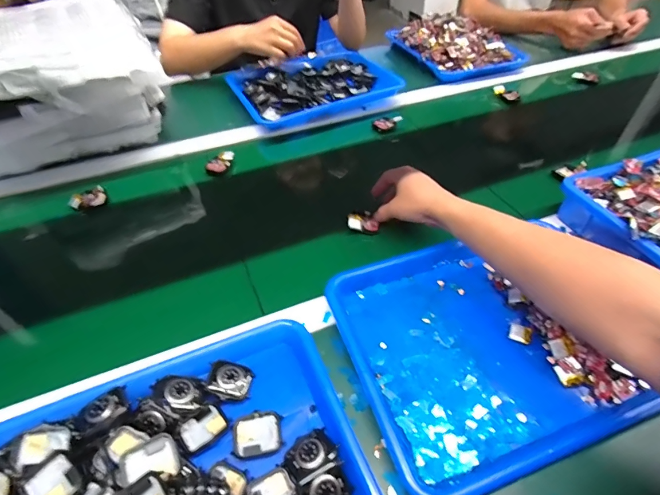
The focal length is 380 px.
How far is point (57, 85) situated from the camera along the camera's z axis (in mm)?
541

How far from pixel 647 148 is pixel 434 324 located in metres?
0.70

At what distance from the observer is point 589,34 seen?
92.2 cm

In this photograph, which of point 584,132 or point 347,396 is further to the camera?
point 584,132

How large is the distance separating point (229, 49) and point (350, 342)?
0.72 m

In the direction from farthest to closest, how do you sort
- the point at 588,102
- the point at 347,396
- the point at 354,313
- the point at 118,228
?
the point at 588,102 → the point at 118,228 → the point at 354,313 → the point at 347,396

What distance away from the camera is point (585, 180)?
19.78 inches

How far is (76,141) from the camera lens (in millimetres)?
631

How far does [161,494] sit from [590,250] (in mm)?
420

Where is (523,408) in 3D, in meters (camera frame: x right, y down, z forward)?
(0.192, 0.159, 0.371)

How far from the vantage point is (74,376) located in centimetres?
80.6

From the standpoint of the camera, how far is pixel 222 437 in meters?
0.35

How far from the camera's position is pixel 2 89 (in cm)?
51.5

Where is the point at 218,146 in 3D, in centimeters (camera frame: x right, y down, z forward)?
(-21.0, -19.1, 71.0)

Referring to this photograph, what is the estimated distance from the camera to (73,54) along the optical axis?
54.7 cm

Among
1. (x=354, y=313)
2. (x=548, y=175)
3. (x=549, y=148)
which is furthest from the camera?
(x=549, y=148)

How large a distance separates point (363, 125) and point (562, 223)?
1.288ft

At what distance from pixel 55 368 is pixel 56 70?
1.943 ft

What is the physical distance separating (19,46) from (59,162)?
181 millimetres

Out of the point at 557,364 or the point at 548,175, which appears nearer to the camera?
the point at 557,364

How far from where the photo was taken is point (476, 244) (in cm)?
41.8

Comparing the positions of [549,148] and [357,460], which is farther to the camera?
[549,148]

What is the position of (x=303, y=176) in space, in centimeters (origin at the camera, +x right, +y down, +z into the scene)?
(-8.7, -23.7, 126.0)
